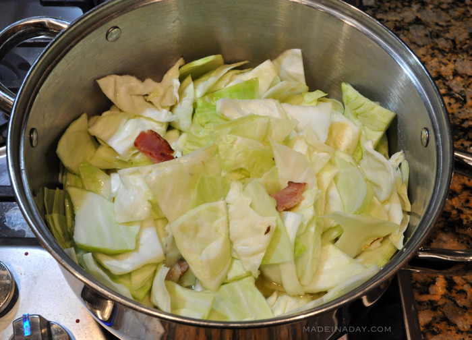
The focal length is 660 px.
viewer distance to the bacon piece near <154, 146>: 48.6 cm
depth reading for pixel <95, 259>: 43.6 cm
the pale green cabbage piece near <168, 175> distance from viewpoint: 44.3 cm
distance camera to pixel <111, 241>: 43.5 cm
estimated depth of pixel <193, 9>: 48.3 cm
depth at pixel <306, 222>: 43.8 cm
